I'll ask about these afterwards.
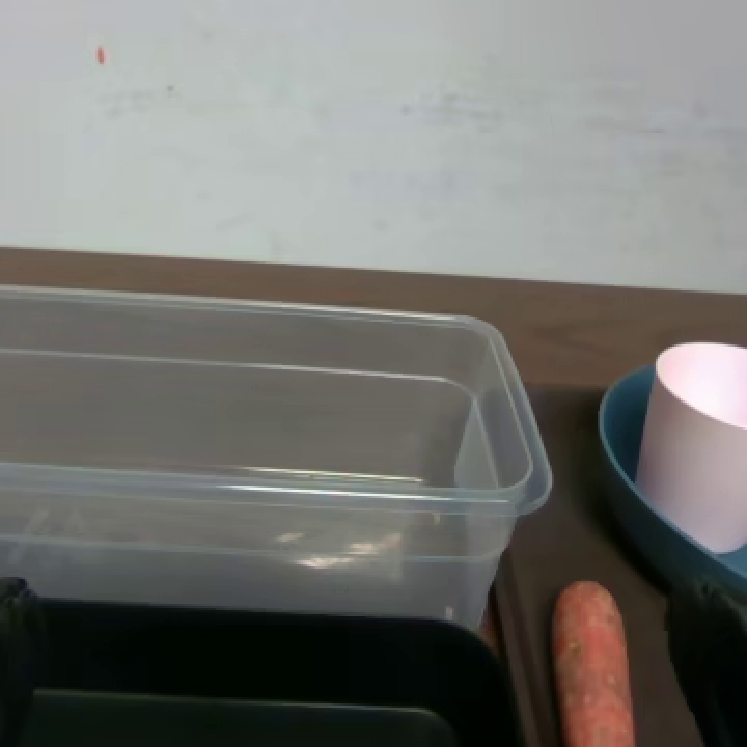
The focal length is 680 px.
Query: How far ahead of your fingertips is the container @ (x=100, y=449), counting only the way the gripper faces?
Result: 0.235 m
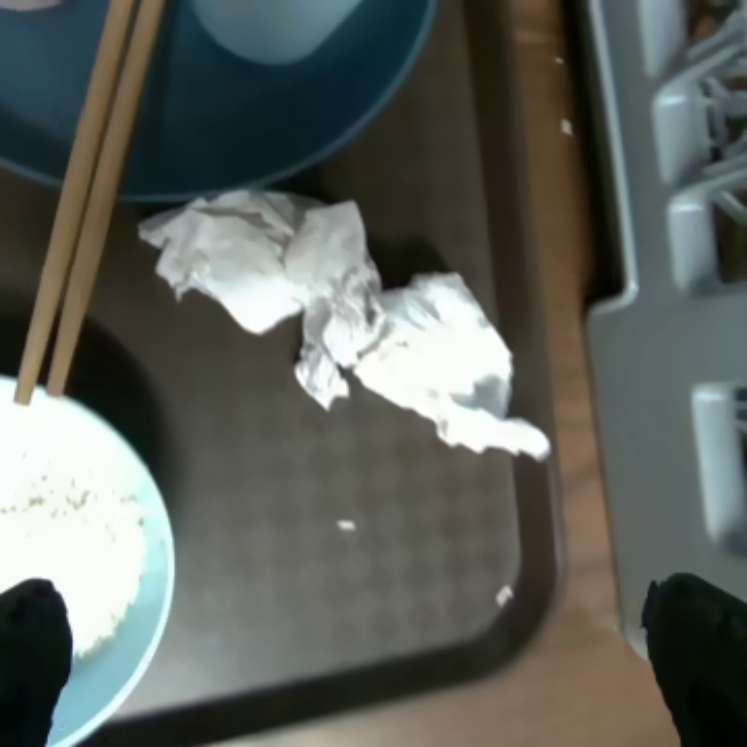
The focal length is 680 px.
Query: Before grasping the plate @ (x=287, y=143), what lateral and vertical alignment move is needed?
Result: 0.023 m to the left, 0.041 m up
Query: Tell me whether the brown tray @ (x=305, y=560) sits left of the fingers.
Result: Yep
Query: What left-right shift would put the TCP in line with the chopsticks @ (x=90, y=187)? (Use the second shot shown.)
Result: 0.077 m to the left
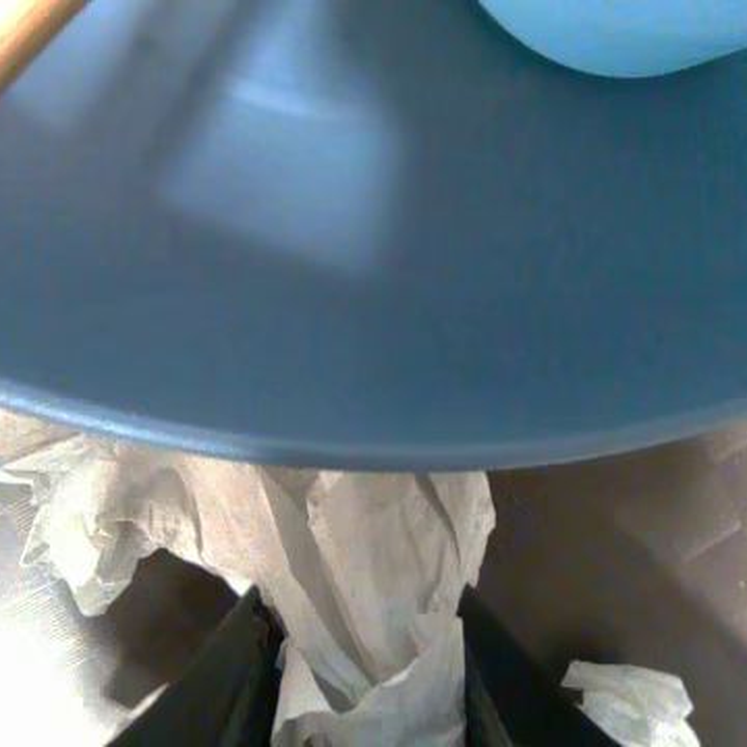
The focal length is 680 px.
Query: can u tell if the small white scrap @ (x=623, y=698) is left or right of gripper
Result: Right
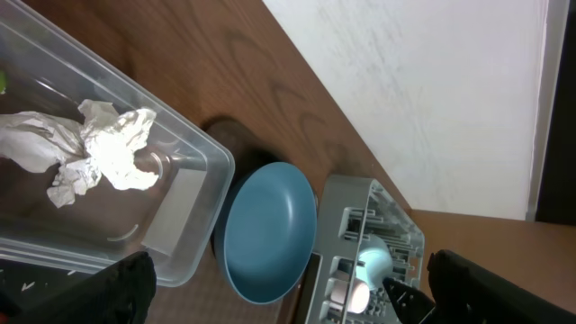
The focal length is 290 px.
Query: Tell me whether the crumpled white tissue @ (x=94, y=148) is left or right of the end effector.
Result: Left
